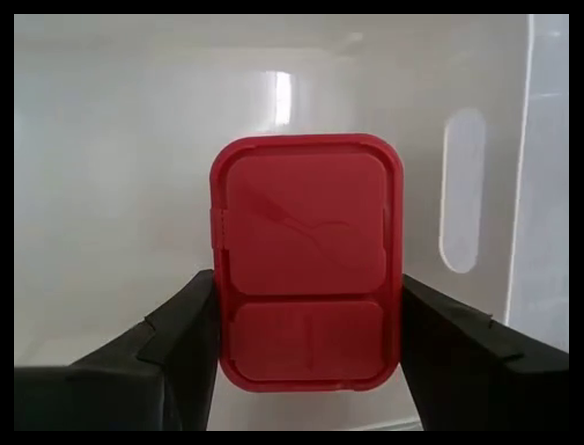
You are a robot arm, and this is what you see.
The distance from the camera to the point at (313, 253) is 90 millimetres.
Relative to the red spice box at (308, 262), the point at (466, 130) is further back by 109 millimetres.
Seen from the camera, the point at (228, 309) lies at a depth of 91 millimetres.
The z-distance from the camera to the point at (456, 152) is 199 millimetres.
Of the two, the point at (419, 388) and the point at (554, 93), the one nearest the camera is the point at (419, 388).
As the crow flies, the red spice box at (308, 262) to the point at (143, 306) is 113 millimetres.
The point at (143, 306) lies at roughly 171 millimetres from the camera.
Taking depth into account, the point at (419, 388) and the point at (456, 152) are 146 millimetres apart.
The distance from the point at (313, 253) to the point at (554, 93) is 197 millimetres.
